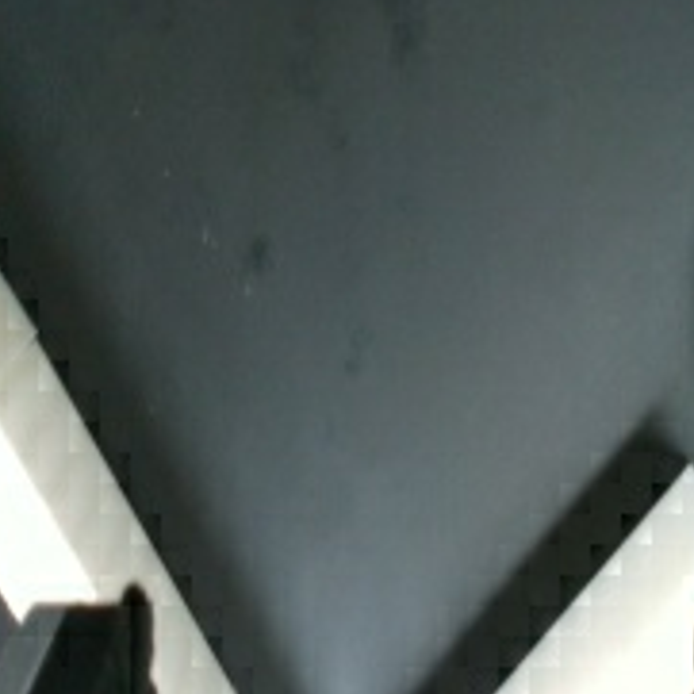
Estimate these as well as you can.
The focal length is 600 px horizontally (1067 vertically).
Quick check: how far is the surface at (427, 262) from the surface at (124, 67)?
Options: 10 cm | 5 cm
Answer:
10 cm
Judging from the image, how far is the surface at (649, 485) from the surface at (377, 600)?
Options: 4 cm | 10 cm | 6 cm | 3 cm
Answer:
10 cm
What distance separates the surface at (561, 254) from the surface at (189, 143)?
Options: 7 cm | 12 cm
Answer:
12 cm
From where this photo was taken, how far away is the surface at (189, 143)?
Options: 30 cm | 18 cm
Answer:
18 cm
please estimate depth for the surface at (377, 600)
Options: 46 cm | 10 cm | 4 cm | 21 cm
Answer:
21 cm
How far does the camera sit from the surface at (542, 416)?
Options: 20 cm | 37 cm | 68 cm
Answer:
20 cm
